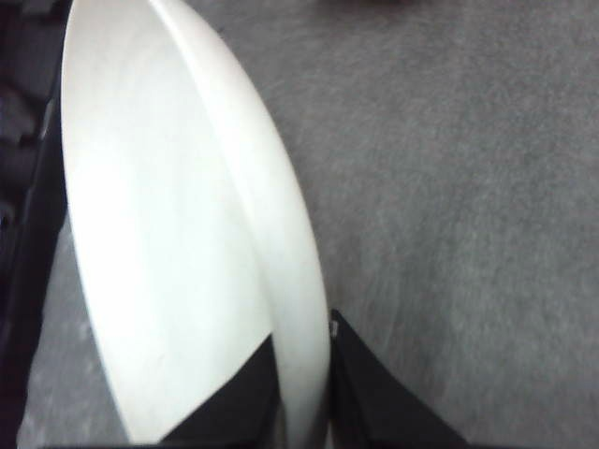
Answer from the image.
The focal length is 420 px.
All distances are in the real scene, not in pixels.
1. Measure the straight-line distance from pixel [480, 352] to pixel [304, 152].
about 11.5 cm
2. Roughly how much farther back than pixel [539, 291] is pixel [295, 89]?
about 5.4 cm
3. which of the plate located at [169, 235] and pixel [409, 357] does the camera see from farther away
the plate located at [169, 235]
4. Depth estimate for pixel [322, 369], please.
about 8.5 cm
5. From where this photo was taken, how far away is pixel [480, 352]?
about 16.1 cm
6. Let me know the depth of pixel [304, 152].
about 20.3 cm
